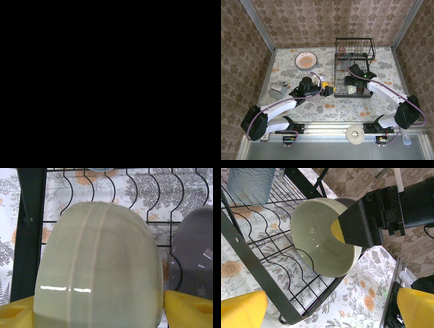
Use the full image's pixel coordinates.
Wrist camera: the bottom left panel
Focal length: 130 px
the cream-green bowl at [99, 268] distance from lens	6.9 cm
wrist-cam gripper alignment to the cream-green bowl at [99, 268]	0.5 cm left and 3.3 cm up
